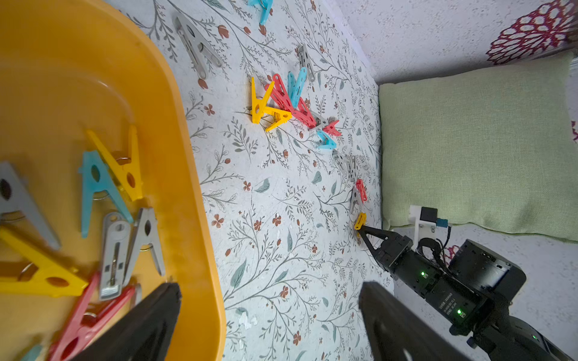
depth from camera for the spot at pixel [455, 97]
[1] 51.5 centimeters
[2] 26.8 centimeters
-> 1
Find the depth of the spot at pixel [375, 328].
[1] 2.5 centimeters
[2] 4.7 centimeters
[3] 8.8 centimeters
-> 3
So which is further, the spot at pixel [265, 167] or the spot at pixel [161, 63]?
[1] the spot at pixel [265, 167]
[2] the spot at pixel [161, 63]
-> 1
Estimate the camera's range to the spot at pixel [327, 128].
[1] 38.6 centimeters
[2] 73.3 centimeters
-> 1
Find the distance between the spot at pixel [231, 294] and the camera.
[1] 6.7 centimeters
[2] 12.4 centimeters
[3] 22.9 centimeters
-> 3
